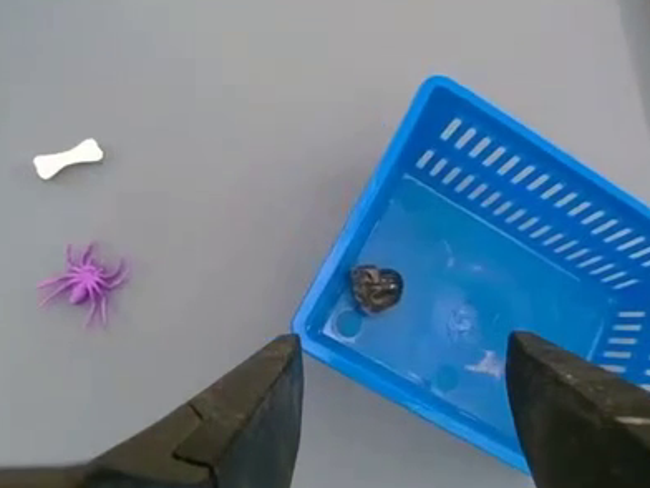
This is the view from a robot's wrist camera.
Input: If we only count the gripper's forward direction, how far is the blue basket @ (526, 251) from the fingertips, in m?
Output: 0.150 m in the pointing direction.
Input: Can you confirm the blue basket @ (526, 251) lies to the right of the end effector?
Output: yes
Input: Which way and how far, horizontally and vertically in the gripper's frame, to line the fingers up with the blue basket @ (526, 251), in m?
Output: Shift 0.072 m right and 0.022 m down.
